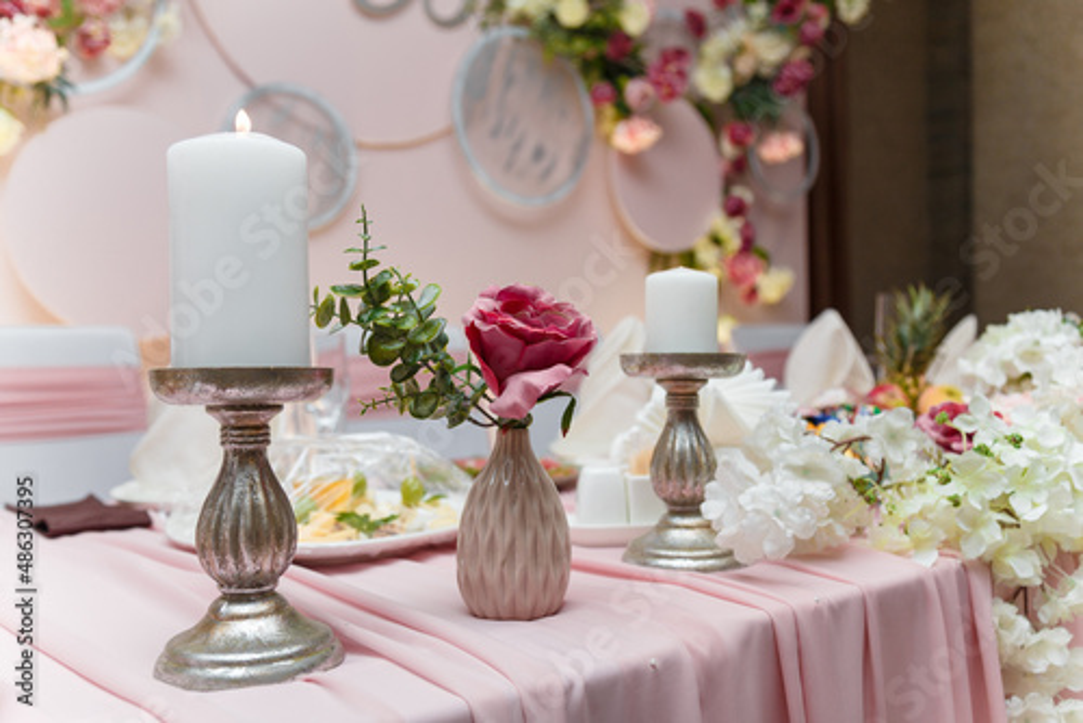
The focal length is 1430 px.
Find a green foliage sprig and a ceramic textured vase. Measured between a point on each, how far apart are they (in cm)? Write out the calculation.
Green foliage sprig: pixel (406, 340), depth ≈ 86.0 cm
Ceramic textured vase: pixel (514, 535), depth ≈ 89.5 cm
Difference across the image ≈ 13.8 cm
Depth difference = 89.5 − 86.0 = 3.5 cm
Distance = √(difference across the image² + depth difference²) = √(13.8² + 3.5²) = 14.2 cm
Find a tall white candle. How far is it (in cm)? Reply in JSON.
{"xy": [239, 252], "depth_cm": 81.1}
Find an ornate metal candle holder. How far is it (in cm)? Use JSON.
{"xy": [245, 537], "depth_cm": 81.2}
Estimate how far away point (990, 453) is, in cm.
104.6
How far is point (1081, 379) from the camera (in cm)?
123.7
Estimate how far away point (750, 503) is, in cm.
99.2
